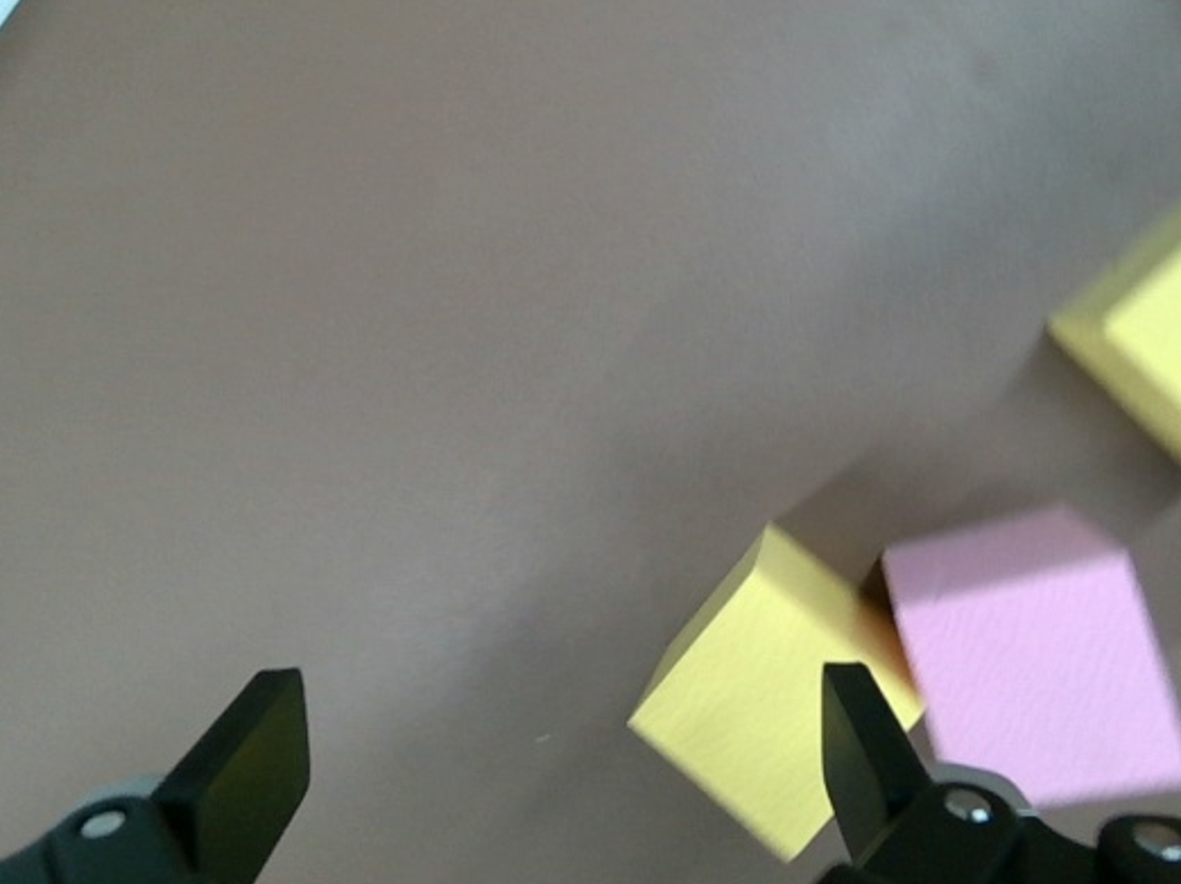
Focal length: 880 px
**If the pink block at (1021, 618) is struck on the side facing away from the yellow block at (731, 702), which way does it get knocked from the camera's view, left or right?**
left

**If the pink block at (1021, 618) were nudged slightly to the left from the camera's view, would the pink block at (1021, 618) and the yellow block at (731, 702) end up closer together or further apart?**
closer together

